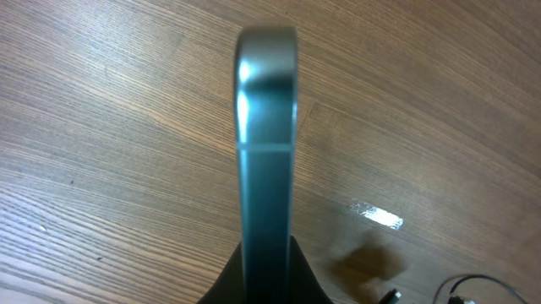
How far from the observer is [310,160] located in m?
0.343

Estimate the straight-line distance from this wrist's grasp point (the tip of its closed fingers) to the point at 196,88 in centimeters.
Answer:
25.0

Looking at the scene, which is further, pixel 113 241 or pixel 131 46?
pixel 113 241

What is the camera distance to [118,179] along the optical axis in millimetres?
305

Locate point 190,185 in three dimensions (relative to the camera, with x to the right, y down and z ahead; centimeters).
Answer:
(-9.4, 3.8, 32.0)

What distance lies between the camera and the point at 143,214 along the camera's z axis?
1.036 ft

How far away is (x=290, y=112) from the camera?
1.93 inches

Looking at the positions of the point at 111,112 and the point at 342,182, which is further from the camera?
the point at 342,182

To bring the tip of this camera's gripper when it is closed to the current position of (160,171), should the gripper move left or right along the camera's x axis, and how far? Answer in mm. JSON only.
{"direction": "left", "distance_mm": 125}

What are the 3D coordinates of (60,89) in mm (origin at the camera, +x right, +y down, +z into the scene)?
(-219, -66, 282)

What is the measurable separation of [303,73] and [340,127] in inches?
3.23

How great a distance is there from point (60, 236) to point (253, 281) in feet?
1.117

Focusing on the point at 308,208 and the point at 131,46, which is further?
the point at 308,208

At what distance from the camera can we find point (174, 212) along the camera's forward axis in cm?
32.2

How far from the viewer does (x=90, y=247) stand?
31.1cm

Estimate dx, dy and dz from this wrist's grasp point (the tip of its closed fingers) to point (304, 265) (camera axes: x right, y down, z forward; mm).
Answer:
(10, -5, -24)

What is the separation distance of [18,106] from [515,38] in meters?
0.606

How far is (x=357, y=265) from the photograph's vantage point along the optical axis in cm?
37.7

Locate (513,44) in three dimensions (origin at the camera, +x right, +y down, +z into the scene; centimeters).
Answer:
(33.0, -14.8, 36.9)

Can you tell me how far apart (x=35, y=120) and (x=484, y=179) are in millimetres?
571

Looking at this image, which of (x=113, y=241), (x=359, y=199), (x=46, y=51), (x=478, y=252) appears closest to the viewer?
(x=46, y=51)

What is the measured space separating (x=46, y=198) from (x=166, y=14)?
23.7 cm

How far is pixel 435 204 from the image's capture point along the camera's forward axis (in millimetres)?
386

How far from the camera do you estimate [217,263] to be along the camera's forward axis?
34.1 centimetres

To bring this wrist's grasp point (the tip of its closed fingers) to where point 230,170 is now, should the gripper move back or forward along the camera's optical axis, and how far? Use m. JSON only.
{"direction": "forward", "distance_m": 0.231}

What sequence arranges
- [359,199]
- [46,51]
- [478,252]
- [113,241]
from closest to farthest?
1. [46,51]
2. [113,241]
3. [359,199]
4. [478,252]

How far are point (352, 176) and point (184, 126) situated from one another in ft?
0.711
